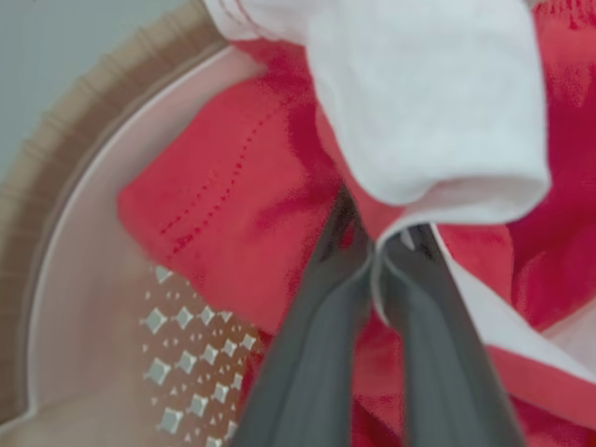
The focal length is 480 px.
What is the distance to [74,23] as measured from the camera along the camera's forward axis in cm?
24.2

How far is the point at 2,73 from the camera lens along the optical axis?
9.50 inches

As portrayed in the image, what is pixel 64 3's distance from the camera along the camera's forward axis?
24.4 cm

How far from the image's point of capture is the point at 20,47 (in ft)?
0.80

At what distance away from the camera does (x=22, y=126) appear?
237 mm

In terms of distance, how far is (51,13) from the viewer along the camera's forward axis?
24.4 cm
